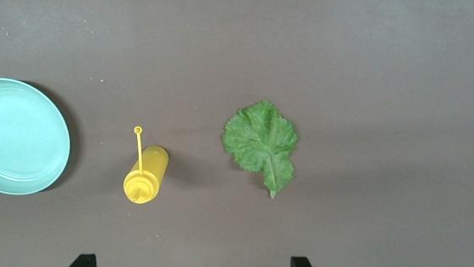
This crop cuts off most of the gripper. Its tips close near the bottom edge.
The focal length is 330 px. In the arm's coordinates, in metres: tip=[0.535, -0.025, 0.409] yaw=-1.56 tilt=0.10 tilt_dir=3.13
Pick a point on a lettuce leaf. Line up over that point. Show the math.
Lettuce leaf: at (260, 138)
Where the gripper would land: (209, 127)
Offset right in the image ≈ 0.086 m
Offset up in the image ≈ -0.018 m
Image right, in the arm's axes = (cos(yaw), sin(yaw)) = (cos(-1.56), sin(-1.56)) = (0.011, -1.000)
Image up, in the arm's axes = (-sin(yaw), cos(yaw)) = (1.000, 0.011)
Move = offset right × image right + offset up × image up = 0.086 × (0.011, -1.000) + (-0.018) × (1.000, 0.011) = (-0.017, -0.086) m
New position = tip + move = (0.535, -0.025) + (-0.017, -0.086) = (0.518, -0.111) m
Length of the move = √((-0.017)² + (-0.086)²) = 0.088 m
Lined up before the move (within 0.02 m)? 0.088 ≥ 0.02, so no
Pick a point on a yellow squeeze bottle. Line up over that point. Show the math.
Yellow squeeze bottle: at (143, 180)
Where the gripper would land: (209, 127)
Offset right in the image ≈ -0.086 m
Offset up in the image ≈ -0.044 m
Image right, in the arm's axes = (cos(yaw), sin(yaw)) = (cos(-1.56), sin(-1.56)) = (0.011, -1.000)
Image up, in the arm's axes = (-sin(yaw), cos(yaw)) = (1.000, 0.011)
Move = offset right × image right + offset up × image up = -0.086 × (0.011, -1.000) + (-0.044) × (1.000, 0.011) = (-0.045, 0.086) m
New position = tip + move = (0.535, -0.025) + (-0.045, 0.086) = (0.490, 0.061) m
Length of the move = √((-0.045)² + 0.086²) = 0.097 m
Lined up before the move (within 0.02 m)? 0.097 ≥ 0.02, so no
